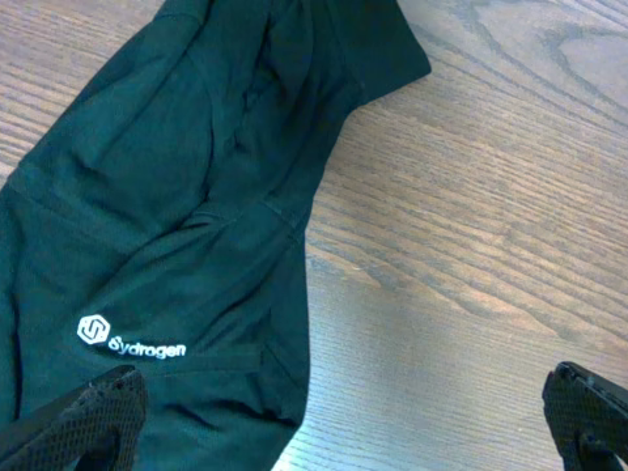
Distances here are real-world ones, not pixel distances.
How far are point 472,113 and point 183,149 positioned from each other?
23.8 cm

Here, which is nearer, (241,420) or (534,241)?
(241,420)

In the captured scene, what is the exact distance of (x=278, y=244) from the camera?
0.326 m

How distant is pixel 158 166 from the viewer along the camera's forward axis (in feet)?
1.064

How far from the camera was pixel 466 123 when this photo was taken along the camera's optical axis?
1.162 feet

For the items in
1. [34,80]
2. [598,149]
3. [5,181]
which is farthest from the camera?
[598,149]

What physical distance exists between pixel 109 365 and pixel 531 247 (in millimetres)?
339

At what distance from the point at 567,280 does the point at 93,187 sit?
38.8cm

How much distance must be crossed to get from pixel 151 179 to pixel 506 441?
0.354m

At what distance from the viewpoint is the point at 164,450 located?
0.317 meters

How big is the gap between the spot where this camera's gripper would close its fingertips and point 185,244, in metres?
0.229

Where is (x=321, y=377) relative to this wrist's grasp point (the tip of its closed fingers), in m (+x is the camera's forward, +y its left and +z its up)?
(0.241, 0.000, -0.078)

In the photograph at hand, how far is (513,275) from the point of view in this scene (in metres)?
0.349

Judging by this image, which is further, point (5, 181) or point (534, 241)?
point (534, 241)

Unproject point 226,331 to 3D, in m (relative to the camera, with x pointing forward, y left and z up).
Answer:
(0.321, 0.064, -0.071)

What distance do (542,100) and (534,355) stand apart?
22.3 centimetres

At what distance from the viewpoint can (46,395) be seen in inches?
12.65

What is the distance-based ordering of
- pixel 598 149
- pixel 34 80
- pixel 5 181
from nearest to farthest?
1. pixel 5 181
2. pixel 34 80
3. pixel 598 149

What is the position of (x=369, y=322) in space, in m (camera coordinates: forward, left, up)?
(0.341, -0.045, -0.070)

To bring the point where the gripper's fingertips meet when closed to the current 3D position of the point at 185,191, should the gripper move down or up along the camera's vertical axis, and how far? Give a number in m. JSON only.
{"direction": "up", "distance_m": 0.066}

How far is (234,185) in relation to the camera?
31.4 centimetres

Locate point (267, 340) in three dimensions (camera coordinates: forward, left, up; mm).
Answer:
(329, 35, -81)

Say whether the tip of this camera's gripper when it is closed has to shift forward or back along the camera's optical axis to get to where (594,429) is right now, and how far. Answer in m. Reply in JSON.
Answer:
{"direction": "back", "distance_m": 0.021}

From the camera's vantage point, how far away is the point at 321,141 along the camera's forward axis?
1.094 ft

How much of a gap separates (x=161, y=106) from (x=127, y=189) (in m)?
0.066

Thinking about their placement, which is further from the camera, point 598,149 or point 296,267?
point 598,149

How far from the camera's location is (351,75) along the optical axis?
341 mm
